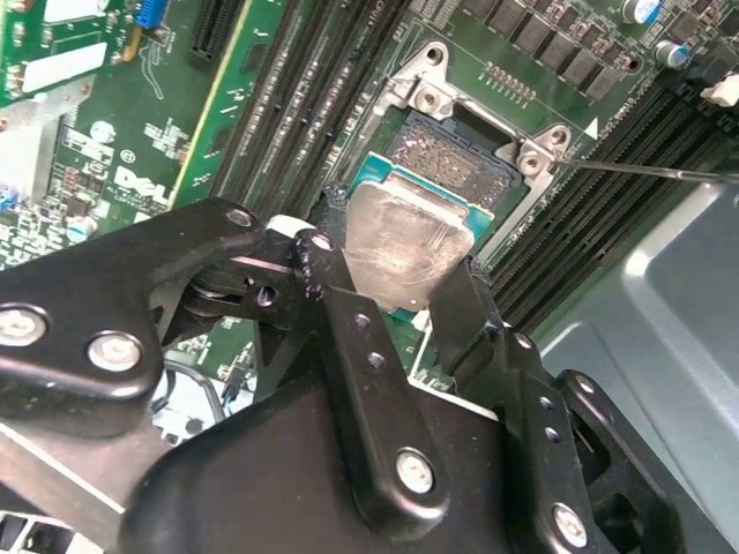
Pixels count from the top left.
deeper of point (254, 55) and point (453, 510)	point (254, 55)
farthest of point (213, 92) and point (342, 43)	point (342, 43)
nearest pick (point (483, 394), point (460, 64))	point (483, 394)
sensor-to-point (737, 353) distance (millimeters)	149
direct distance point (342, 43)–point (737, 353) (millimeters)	166
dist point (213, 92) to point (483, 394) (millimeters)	109
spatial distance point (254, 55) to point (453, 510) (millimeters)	135
